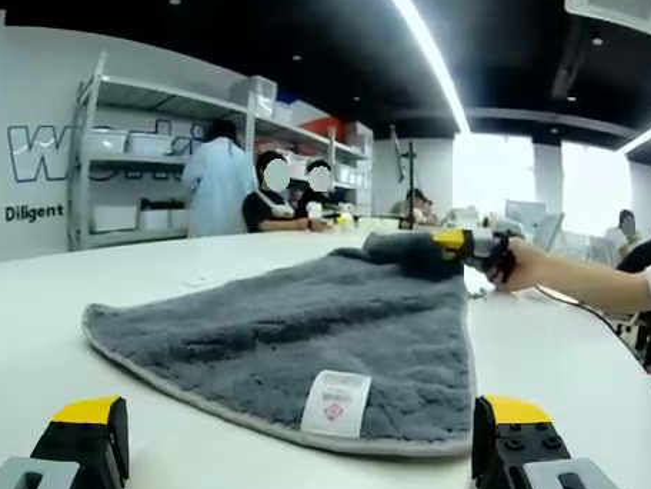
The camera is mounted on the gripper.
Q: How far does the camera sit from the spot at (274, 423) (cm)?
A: 13.2 cm.
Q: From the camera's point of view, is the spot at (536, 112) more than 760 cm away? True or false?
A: False.
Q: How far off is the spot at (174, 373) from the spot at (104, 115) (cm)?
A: 271.0 cm.
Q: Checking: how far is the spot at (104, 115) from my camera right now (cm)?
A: 187.9 cm.
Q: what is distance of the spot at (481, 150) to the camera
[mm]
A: 5078 mm.
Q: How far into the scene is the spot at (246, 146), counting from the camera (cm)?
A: 257.3 cm.
